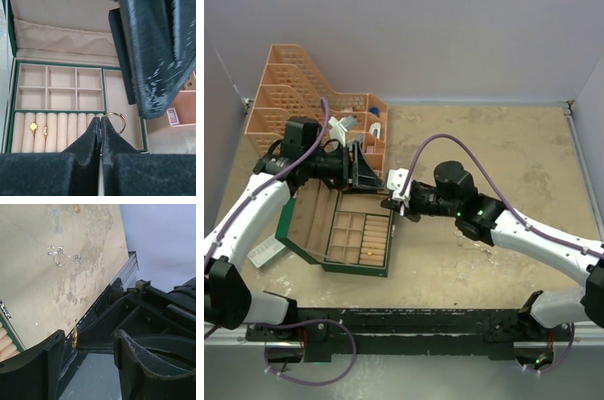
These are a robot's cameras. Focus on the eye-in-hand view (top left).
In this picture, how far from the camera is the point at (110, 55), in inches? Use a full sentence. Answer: The range from the camera to the point at (110, 55) is 14.2 in.
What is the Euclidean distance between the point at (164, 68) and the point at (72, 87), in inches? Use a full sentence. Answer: The point at (72, 87) lies at a distance from the point at (164, 68) of about 9.7 in.
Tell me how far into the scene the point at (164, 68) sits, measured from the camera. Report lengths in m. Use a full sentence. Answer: Along the camera's viewing axis, the point at (164, 68) is 0.094 m out.
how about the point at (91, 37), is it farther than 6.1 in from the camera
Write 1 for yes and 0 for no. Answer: 1
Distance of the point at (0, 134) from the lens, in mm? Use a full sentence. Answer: From where the picture was taken, the point at (0, 134) is about 322 mm away.
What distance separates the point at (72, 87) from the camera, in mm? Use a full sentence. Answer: In this image, the depth of the point at (72, 87) is roughly 327 mm.
